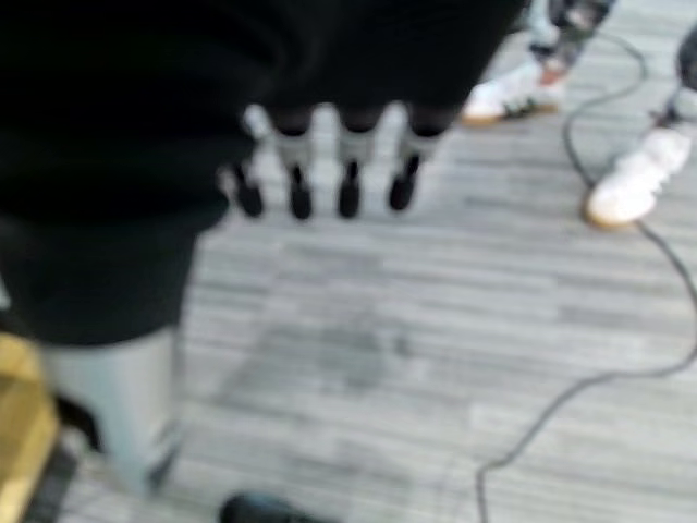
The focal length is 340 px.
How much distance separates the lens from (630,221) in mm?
645

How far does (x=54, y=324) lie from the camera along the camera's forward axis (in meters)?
0.085

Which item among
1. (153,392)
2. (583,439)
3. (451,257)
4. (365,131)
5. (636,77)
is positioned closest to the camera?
(153,392)

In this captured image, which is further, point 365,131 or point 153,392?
point 365,131

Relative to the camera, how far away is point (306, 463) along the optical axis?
534 mm

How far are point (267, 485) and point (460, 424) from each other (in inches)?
12.27

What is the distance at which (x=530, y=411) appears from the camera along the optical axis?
53.9 cm

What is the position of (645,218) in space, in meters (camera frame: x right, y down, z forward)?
(0.619, -0.118, 0.679)

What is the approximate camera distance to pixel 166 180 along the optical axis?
6.9cm

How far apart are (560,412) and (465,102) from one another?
58.3cm

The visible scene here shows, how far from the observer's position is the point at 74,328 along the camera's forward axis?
0.284 ft

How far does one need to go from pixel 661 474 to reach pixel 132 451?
0.682 meters

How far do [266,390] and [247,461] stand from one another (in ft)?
0.357

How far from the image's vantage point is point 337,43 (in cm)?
8.5

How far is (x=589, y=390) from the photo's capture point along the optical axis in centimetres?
54.3

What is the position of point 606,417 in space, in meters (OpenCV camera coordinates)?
(0.416, 0.213, 0.523)

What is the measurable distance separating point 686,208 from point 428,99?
888mm

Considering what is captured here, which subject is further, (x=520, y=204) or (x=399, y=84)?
(x=520, y=204)

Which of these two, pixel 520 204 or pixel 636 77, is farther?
pixel 636 77

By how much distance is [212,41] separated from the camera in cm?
6.0

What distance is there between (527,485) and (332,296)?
419 millimetres

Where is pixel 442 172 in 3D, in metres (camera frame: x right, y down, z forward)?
(0.253, -0.241, 0.789)

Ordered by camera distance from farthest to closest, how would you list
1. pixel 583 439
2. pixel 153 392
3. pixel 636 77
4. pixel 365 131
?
pixel 636 77, pixel 583 439, pixel 365 131, pixel 153 392
